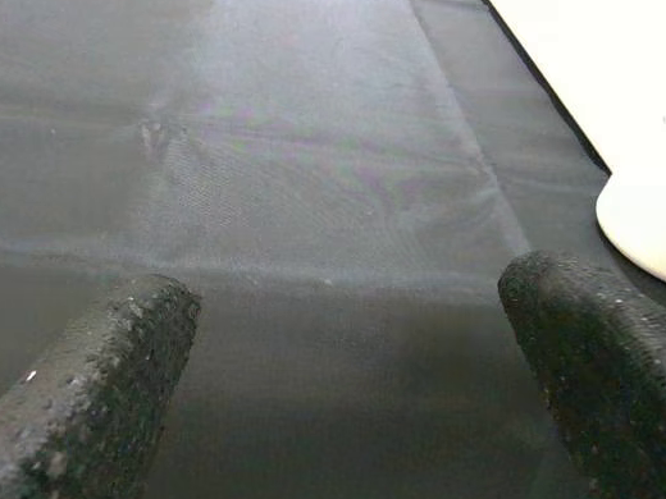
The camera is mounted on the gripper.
The spot at (x=482, y=140) — depth? Use inches. Format: JSON
=> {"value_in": 9.9}
Determine whether the spot at (x=172, y=367) is located at a distance greater than 1.7 inches from the camera. Format: JSON
=> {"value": true}
Ranking the spot at (x=368, y=111) and the spot at (x=121, y=330) by distance from the camera, which comes out farther? Format: JSON
=> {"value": "spot at (x=368, y=111)"}
Between the spot at (x=384, y=424) and the spot at (x=155, y=333), what's closest to the camera? Format: JSON
=> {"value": "spot at (x=155, y=333)"}
How far is the spot at (x=121, y=22) from me, looking through this camera? Use inches. Format: JSON
=> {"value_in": 10.9}
what's the real distance the spot at (x=121, y=330) to the spot at (x=121, y=22)
Use inches. Format: JSON
=> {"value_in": 10.3}
